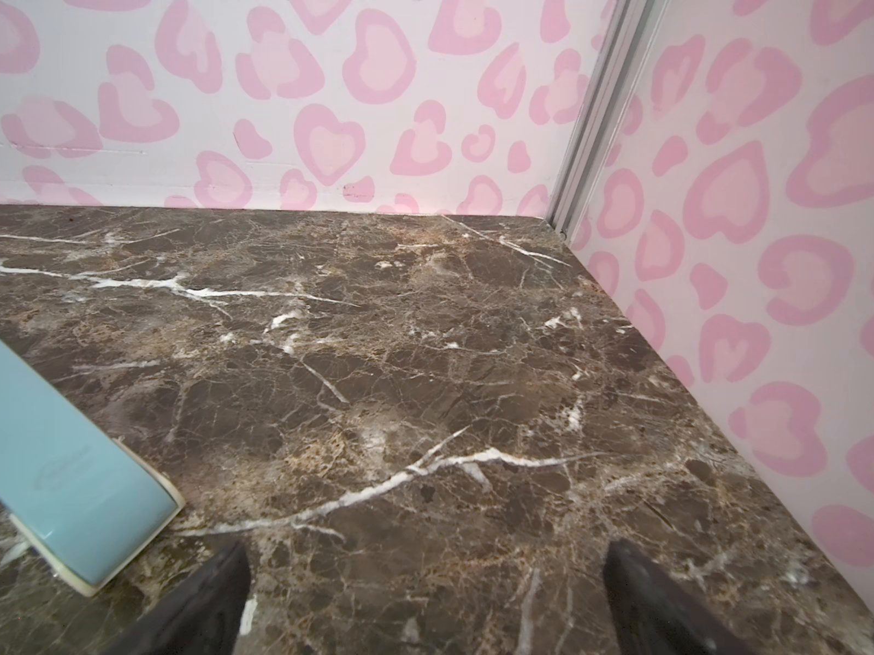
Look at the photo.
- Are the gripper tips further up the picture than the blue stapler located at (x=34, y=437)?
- no
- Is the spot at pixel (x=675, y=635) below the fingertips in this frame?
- yes
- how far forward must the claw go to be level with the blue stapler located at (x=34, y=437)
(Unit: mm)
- 45 millimeters
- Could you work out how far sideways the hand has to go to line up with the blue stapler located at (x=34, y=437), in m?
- 0.144 meters to the left
